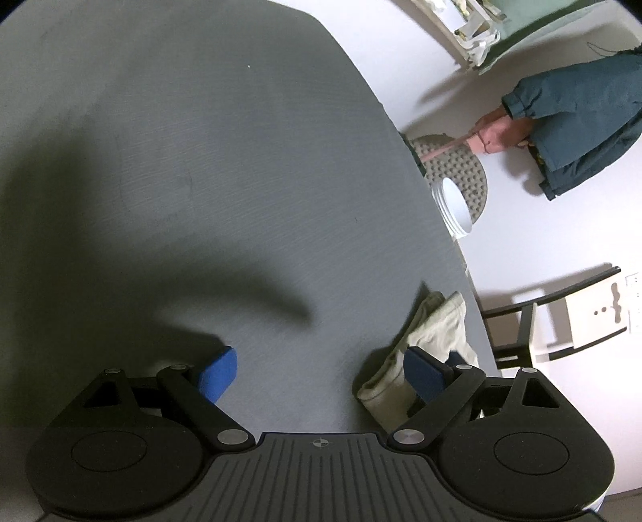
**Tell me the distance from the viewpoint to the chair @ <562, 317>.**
116.5 centimeters

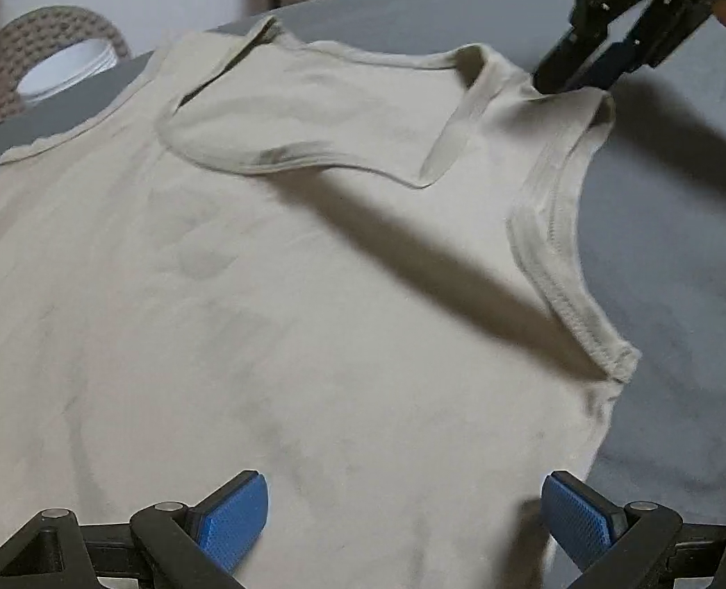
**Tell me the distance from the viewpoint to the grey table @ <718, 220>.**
24.1 centimeters

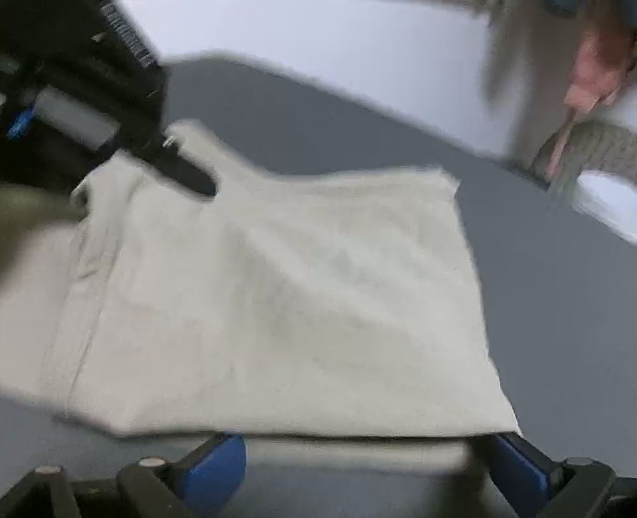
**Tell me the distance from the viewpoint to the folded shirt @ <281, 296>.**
19.3 centimeters

